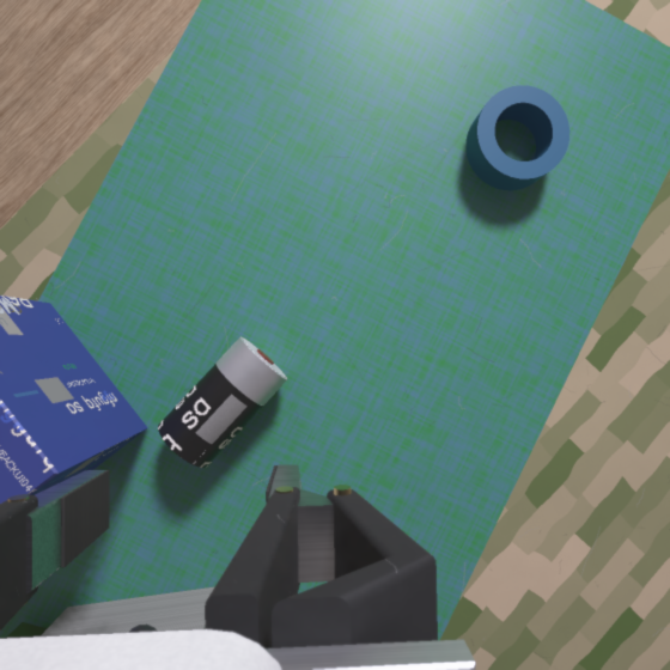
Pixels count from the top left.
Prompt: How far off is the surface at (403, 454) from whoever took this picture? Give it in millimeters.
Response: 260

Prompt: For this image, determine the depth of the battery at (221, 403). Give it in millimeters.
Response: 224

Prompt: Let me know the depth of the box at (53, 402). Give it in millimeters.
Response: 191

Prompt: depth of the surface at (215, 141)
Give it in millimeters.
Response: 259

Prompt: how far is it the box at (53, 402) to the battery at (221, 403)
Give it in millimeters.
Response: 70

Prompt: How far back from the lens is the surface at (268, 299)? Give it in millimeters.
Response: 258

Prompt: How far back from the lens is the surface at (661, 602)? Give it in millimeters.
Response: 266

Prompt: What is the true 3D distance from the surface at (661, 602) to the surface at (268, 299)? Give it in millimeters.
Response: 283

